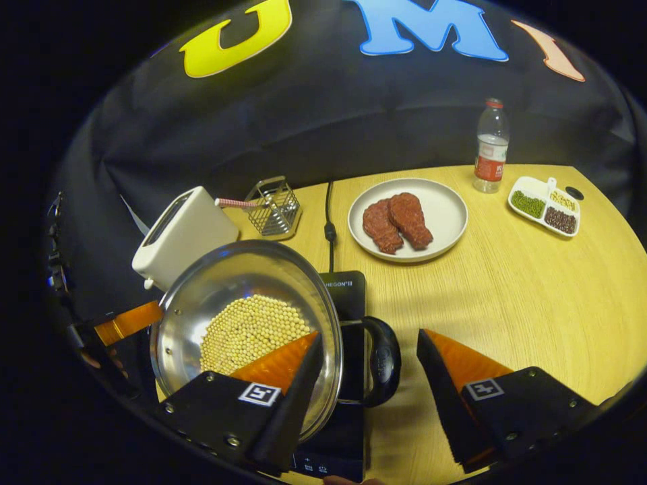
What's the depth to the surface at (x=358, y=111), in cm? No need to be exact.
About 38 cm
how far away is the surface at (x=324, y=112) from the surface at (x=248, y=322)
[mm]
About 454 mm
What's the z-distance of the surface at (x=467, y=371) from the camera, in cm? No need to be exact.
About 7 cm
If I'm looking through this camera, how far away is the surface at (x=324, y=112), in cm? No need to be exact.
About 39 cm
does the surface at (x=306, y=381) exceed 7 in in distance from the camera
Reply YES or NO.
NO
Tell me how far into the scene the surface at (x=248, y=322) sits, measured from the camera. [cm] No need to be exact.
About 21 cm
